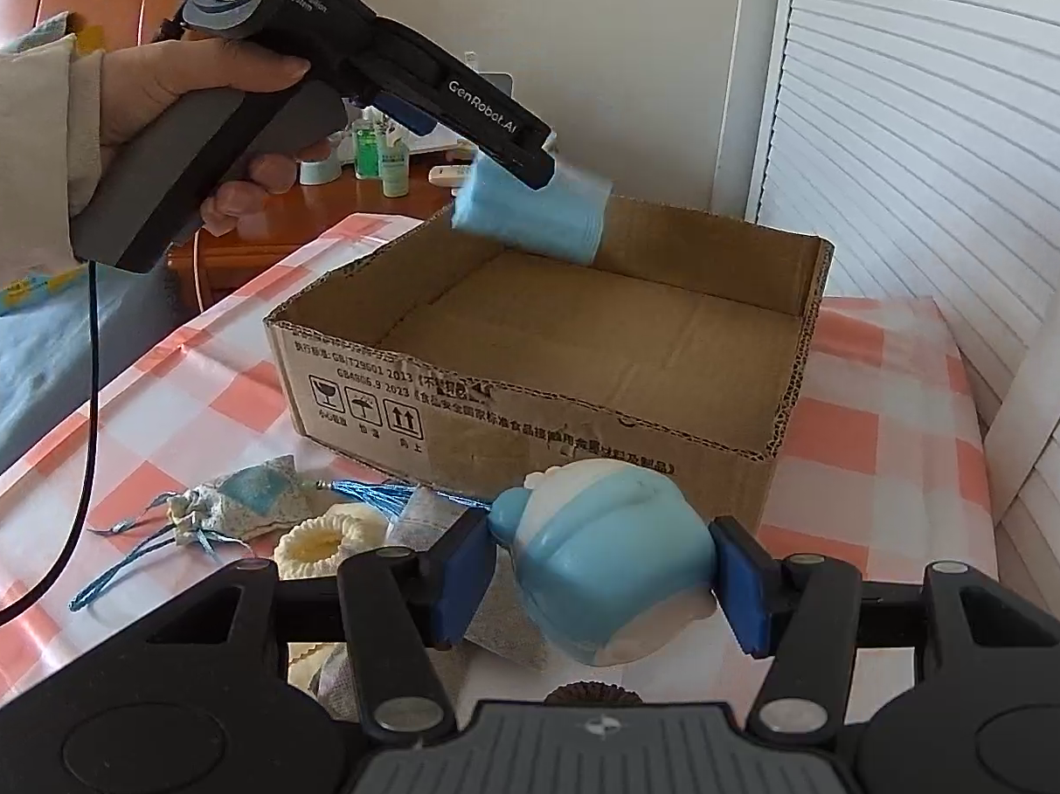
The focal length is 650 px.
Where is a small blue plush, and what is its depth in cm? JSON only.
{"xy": [613, 555], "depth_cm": 11.6}
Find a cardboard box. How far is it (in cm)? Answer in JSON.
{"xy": [457, 349], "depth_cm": 38.7}
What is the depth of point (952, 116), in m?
0.470
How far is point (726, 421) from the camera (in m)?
0.344
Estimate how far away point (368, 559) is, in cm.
9.4
